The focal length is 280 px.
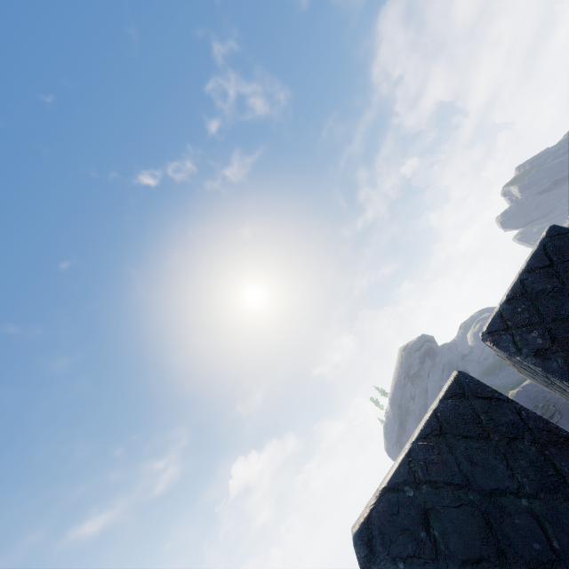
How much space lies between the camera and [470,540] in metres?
1.27

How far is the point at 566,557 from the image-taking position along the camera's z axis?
4.05 ft

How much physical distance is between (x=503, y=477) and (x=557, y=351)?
1729 mm

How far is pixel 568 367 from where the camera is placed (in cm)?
248

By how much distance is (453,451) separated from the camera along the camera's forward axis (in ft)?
5.18

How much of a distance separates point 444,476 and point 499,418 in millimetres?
573

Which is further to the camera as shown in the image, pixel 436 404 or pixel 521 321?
pixel 521 321

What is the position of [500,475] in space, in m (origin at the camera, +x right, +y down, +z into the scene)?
(1.13, 1.00, 1.49)

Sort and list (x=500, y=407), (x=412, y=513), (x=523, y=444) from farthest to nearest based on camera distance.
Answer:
(x=500, y=407)
(x=523, y=444)
(x=412, y=513)

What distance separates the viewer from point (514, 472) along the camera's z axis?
59.1 inches

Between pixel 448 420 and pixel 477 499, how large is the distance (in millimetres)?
402

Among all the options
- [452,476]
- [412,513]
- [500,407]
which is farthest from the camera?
[500,407]

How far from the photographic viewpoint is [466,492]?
1.42 m

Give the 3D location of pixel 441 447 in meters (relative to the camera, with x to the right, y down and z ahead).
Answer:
(0.88, 0.91, 1.59)

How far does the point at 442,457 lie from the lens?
1552 millimetres

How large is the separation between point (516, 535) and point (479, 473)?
25 cm

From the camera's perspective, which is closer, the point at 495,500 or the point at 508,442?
the point at 495,500

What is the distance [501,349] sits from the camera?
277 centimetres

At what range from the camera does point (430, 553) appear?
124cm

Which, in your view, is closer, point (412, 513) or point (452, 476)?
point (412, 513)

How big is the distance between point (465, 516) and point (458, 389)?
0.74 m

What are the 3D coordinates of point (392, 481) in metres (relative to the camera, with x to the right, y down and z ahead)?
(0.55, 1.01, 1.46)

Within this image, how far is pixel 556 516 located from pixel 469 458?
1.24ft
